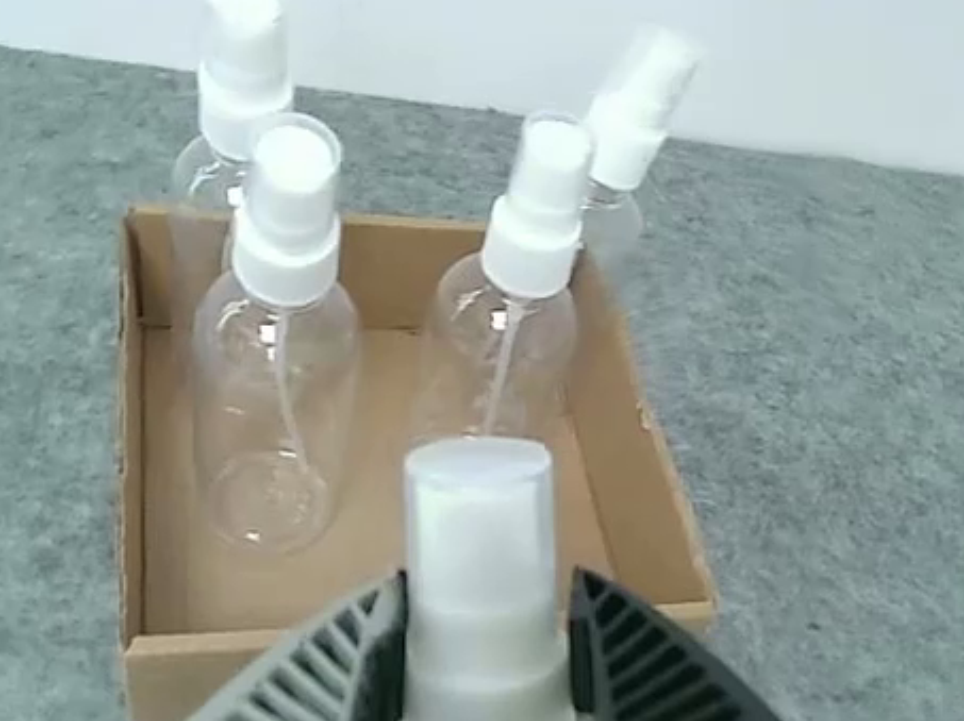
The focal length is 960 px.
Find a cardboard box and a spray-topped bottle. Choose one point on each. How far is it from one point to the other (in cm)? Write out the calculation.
Cardboard box: at (201, 605), depth ~ 29.1 cm
Spray-topped bottle: at (626, 118), depth ~ 26.8 cm
Gap across the image ~ 18.8 cm
Depth gap = 29.1 - 26.8 = 2.3 cm
Distance = sqrt(gap across the image**2 + depth gap**2) = sqrt(18.8**2 + 2.3**2) = 18.9 cm
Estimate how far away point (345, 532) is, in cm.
31.9
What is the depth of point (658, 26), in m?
0.456
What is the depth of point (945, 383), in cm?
44.7
